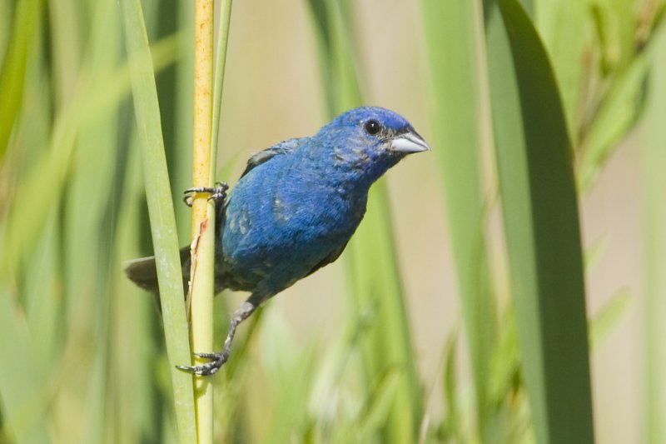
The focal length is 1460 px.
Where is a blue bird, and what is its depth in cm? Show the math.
Pixel: (293, 209)
Opposite edges: (181, 366), (398, 114)
Size in pixels = √((398 − 181)² + (366 − 114)²) = 333 px
Actual size ≈ 9.8 cm
Distance from the camera = focal length × actual size / size in pixels = 1460 × 9.8 / 333 = 43.0 cm
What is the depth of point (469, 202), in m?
0.370
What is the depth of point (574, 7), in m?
0.372
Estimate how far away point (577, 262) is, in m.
0.332
